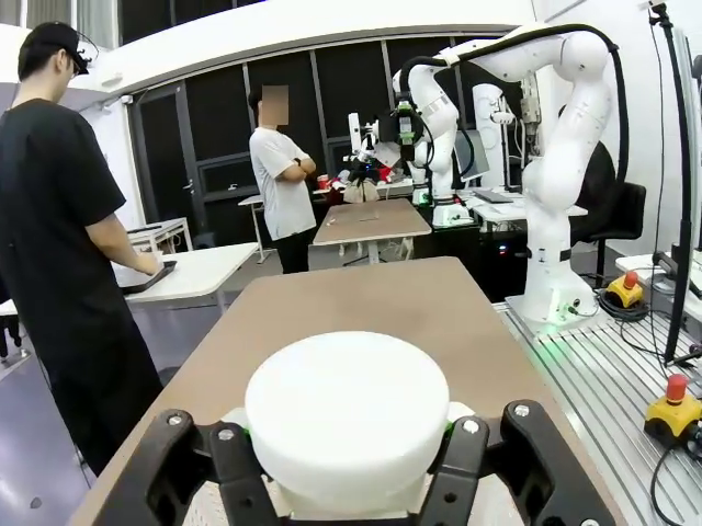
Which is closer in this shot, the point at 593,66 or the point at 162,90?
the point at 593,66

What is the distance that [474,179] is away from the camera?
2912 millimetres

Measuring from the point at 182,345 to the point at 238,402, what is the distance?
2565 mm

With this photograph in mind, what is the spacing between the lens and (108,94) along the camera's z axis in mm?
4229

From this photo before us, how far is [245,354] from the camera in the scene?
70.2 centimetres

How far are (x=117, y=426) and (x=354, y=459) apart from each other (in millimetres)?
1228

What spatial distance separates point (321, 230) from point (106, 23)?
4.575 m

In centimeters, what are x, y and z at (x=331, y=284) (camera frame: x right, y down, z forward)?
(-4.6, 3.6, 100.9)

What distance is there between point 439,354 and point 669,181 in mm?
2742

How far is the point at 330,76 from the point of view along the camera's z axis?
4464 mm

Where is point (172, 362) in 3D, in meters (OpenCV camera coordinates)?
(-1.246, 0.647, 2.562)

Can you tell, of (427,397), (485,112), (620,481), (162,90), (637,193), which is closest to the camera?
(427,397)

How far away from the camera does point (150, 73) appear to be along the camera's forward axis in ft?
13.715

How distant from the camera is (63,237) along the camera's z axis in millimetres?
818

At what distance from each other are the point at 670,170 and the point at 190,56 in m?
5.062

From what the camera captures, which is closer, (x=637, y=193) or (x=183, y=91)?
(x=637, y=193)

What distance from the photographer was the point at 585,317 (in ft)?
2.844

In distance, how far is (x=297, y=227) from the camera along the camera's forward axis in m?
2.407

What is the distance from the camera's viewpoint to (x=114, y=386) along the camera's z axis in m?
0.972

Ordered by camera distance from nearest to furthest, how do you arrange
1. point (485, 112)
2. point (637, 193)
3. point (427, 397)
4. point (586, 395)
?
point (427, 397) → point (586, 395) → point (637, 193) → point (485, 112)

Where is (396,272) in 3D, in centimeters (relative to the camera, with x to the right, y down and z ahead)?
(12.1, 0.5, 102.6)

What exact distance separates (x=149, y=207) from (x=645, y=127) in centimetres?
574.1

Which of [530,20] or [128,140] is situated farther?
[128,140]
